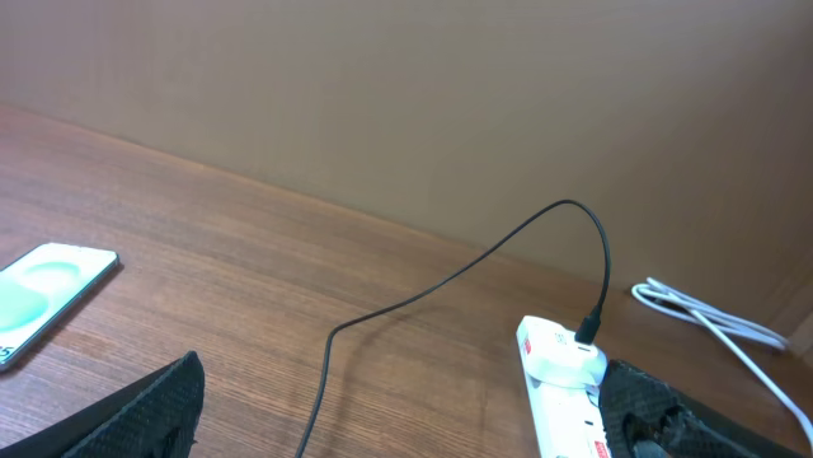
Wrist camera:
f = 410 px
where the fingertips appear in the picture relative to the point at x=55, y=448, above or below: above
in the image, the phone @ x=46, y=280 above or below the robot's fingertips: above
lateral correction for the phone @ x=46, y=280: left
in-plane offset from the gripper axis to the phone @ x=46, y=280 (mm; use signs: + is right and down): [-296, 108]
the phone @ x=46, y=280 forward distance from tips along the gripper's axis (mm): 215
